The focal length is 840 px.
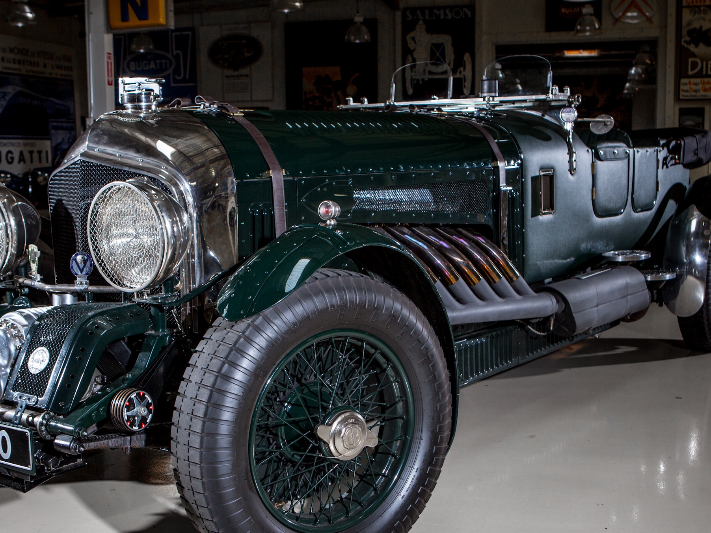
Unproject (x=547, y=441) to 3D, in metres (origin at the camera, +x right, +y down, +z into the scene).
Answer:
(0.73, 0.67, 3.20)

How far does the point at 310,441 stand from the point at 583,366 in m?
2.48

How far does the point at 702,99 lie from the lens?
1672 cm

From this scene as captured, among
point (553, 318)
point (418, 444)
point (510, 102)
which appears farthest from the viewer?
point (510, 102)

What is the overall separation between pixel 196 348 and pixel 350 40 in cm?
1433

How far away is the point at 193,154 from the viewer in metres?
2.36

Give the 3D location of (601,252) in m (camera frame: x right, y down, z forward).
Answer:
(1.21, -0.07, 4.15)

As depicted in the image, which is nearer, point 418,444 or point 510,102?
point 418,444

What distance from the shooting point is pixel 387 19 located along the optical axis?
1792 centimetres

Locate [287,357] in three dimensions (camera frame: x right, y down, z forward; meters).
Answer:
(-0.17, 0.22, 2.04)

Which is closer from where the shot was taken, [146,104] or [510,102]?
[146,104]

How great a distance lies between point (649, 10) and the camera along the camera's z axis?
16.7 meters

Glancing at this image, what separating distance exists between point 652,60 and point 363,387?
18.9m

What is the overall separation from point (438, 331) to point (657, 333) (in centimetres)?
298

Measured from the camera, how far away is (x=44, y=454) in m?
2.04

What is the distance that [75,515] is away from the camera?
8.35 ft

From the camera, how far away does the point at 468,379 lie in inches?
122

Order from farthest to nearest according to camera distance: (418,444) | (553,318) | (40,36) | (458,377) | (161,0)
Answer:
(40,36), (161,0), (553,318), (458,377), (418,444)

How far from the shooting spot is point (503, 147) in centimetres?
351

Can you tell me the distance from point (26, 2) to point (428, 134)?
12.8 meters

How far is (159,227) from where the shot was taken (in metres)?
2.18

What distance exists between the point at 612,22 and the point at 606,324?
14.6m

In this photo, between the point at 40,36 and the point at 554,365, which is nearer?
the point at 554,365
